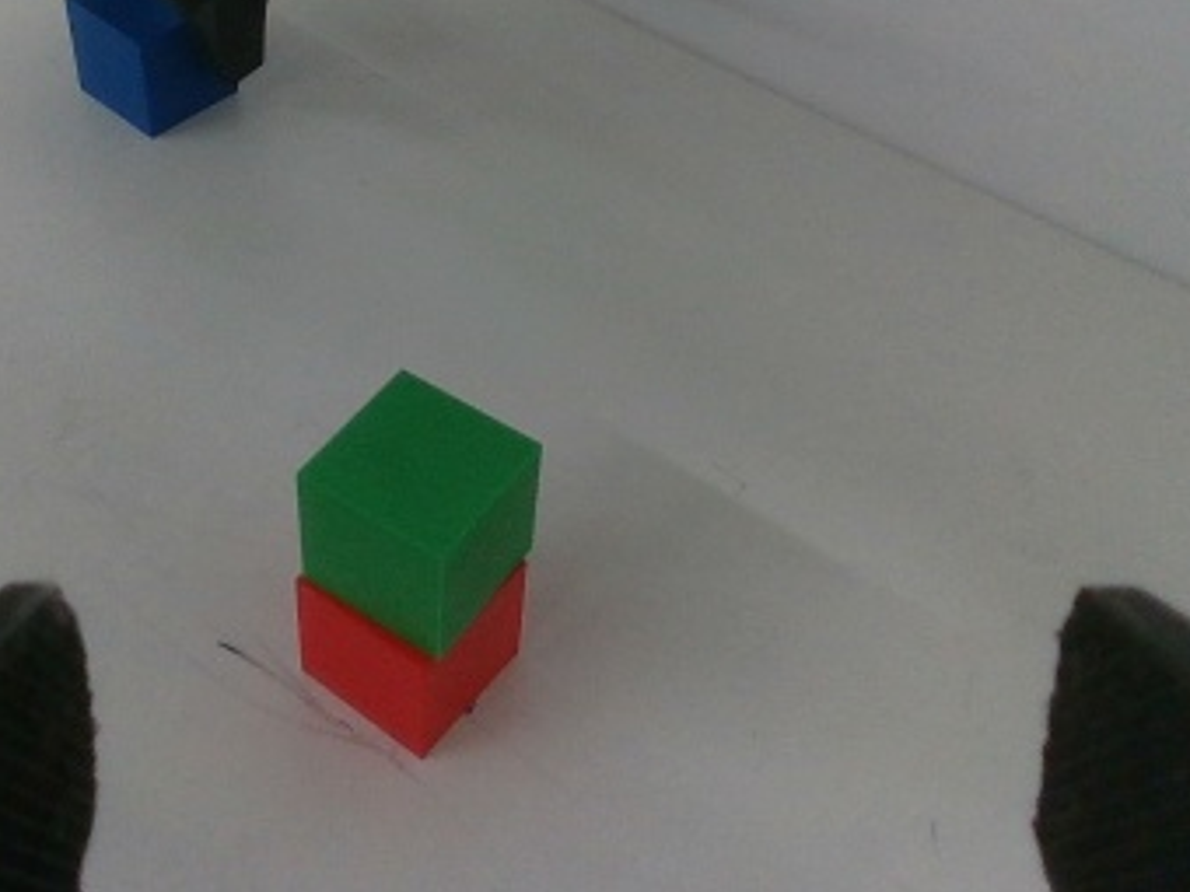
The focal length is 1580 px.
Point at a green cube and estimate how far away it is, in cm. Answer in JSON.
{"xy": [418, 484], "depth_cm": 43.2}
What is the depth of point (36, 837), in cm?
10.3
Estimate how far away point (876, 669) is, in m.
0.520
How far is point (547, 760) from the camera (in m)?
0.492
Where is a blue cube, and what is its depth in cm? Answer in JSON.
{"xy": [138, 61], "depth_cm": 65.3}
